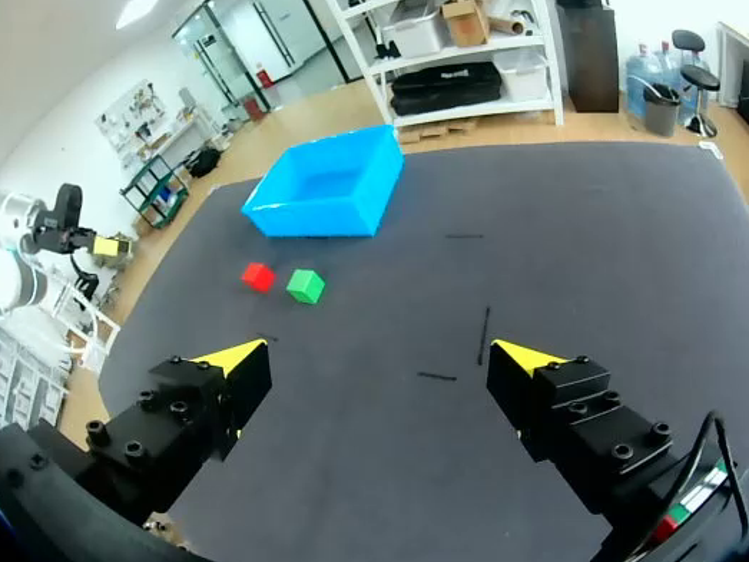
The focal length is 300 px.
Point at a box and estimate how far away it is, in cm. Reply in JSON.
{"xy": [307, 224], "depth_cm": 42.1}
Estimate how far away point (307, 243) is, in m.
0.448
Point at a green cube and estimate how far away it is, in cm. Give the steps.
Location: (307, 286)
Opposite edges: (290, 278), (321, 294)
Apparent size = √((321 − 290)² + (294 − 278)²) = 35 px
True size ≈ 4.3 cm
Distance from the camera = focal length × true size ÷ apparent size = 300 × 4.3 ÷ 35 = 36.9 cm
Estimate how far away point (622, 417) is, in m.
0.049
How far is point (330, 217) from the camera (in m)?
0.392
